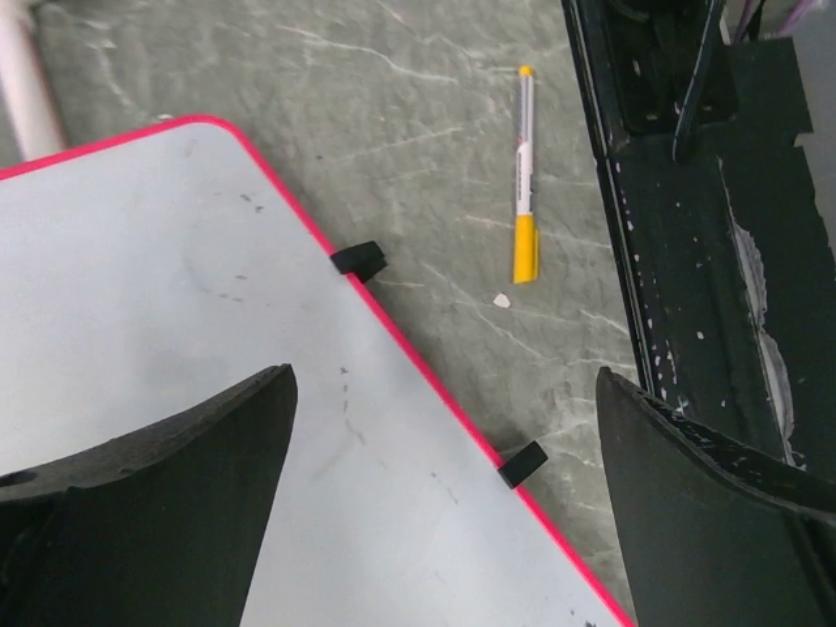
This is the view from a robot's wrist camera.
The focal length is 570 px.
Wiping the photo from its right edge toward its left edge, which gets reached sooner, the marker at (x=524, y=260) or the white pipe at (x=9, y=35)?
the marker
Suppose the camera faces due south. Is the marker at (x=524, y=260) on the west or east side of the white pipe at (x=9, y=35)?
west
